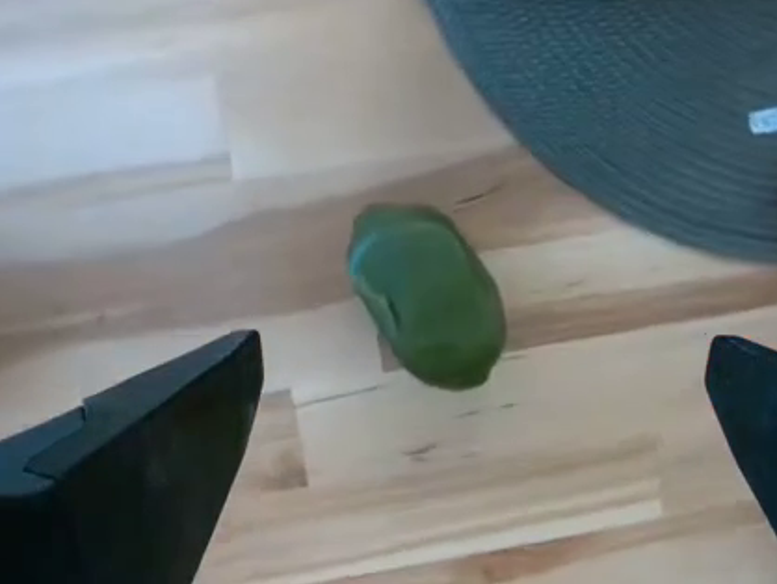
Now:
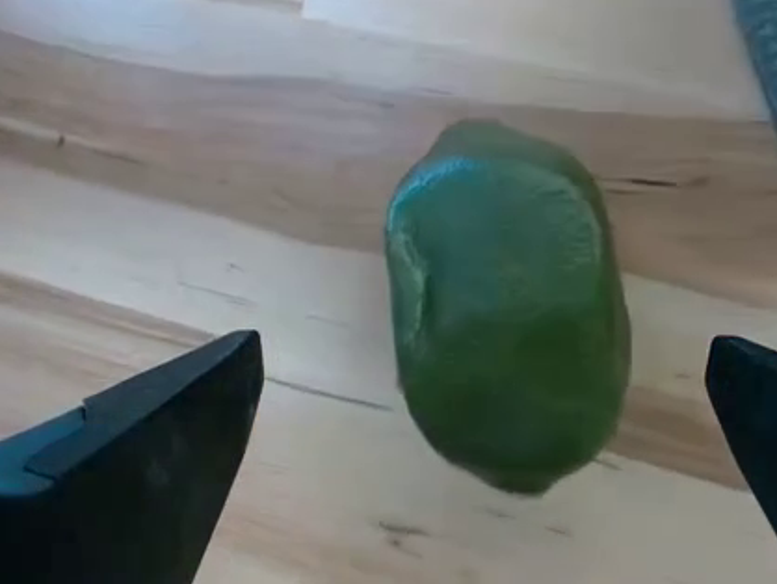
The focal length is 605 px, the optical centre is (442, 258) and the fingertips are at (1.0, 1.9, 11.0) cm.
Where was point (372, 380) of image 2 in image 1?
[371, 373]
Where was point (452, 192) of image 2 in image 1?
[379, 252]
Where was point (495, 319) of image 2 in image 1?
[428, 306]
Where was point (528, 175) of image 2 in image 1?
[412, 227]
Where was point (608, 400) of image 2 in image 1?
[499, 321]
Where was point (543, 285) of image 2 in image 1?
[444, 279]
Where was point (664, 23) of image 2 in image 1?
[442, 111]
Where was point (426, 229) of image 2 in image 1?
[375, 276]
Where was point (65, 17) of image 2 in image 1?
[70, 238]
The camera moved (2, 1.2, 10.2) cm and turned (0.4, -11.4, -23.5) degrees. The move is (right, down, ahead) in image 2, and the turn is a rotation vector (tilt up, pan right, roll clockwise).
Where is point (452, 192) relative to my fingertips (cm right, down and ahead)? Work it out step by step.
Same point in image 1: (379, 252)
Lens distortion: small
With the camera's turn undone = (379, 252) rotated by (-0.4, 11.4, 23.5) degrees = (503, 256)
Parallax in y = 256 - 192 = 64 px
Pixels from centre = 256 - 258 = -2 px
Depth = (focal length * move down - pixels from centre * move ahead) / parallax = (605 * 1.2 - (-2) * 10.2) / 64 = (726 - (-20.4)) / 64 = 746.4 / 64 = 11.7 cm
Right of the camera = (x - centre x) * depth / focal length = (452 - 442) * 11.7 / 605 = 0.2 cm
Down from the camera = (y - centre y) * depth / focal length = (192 - 258) * 11.7 / 605 = -1.3 cm
From the fingertips = (right, down, depth) - fingertips = (0.2, -1.3, 11.7) - (1.0, 1.9, 11.0) = (-0.8, -3.2, 0.7) cm
Would closing now pinch that exact spot? no
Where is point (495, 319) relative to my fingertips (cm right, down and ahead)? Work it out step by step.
Same point in image 1: (428, 306)
Lens distortion: small
With the camera's turn undone = (428, 306) rotated by (-0.4, 11.4, 23.5) degrees = (527, 326)
Parallax in x = 527 - 495 = 32 px
Pixels from centre = 527 - 442 = 85 px
Depth = (focal length * move right - pixels from centre * move ahead) / parallax = (605 * 2 - 85 * 10.2) / 32 = (1210 - 867) / 32 = 343 / 32 = 10.7 cm
Right of the camera = (x - centre x) * depth / focal length = (495 - 442) * 10.7 / 605 = 0.9 cm
Down from the camera = (y - centre y) * depth / focal length = (319 - 258) * 10.7 / 605 = 1.1 cm
From the fingertips = (right, down, depth) - fingertips = (0.9, 1.1, 10.7) - (1.0, 1.9, 11.0) = (-0.1, -0.8, -0.3) cm
Would closing now pinch that exact spot? yes
